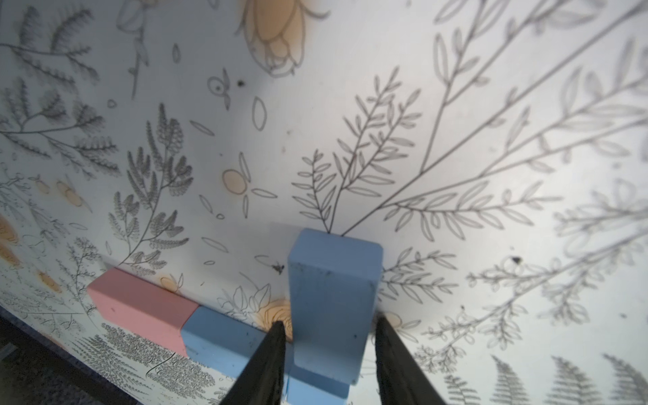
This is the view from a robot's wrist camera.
If you subtract the horizontal image position of the pink block at (140, 308) from that of the light blue block at (332, 298), measured from the left edge, is the result positive?
Answer: Yes.
If the lens is focused on the pink block at (140, 308), should I tell the photographer to turn the focus farther or nearer to sharpen the light blue block at (332, 298)?
Answer: Nearer.
Suppose something hits the light blue block at (332, 298) on the side next to the pink block at (140, 308). Does the light blue block at (332, 298) move right or left in the image?
Answer: Right.
